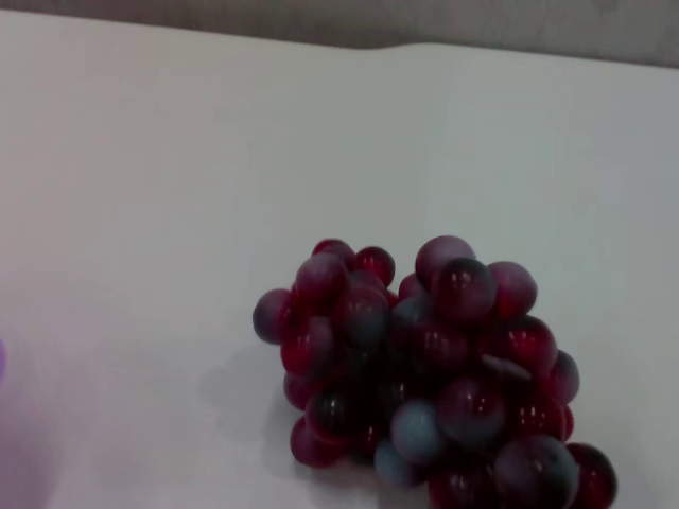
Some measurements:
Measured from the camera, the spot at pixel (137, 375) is 0.247 m away.
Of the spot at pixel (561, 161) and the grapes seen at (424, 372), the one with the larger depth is the spot at pixel (561, 161).
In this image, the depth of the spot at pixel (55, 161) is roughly 0.361 m.
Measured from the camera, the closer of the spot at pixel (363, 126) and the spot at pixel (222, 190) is the spot at pixel (222, 190).
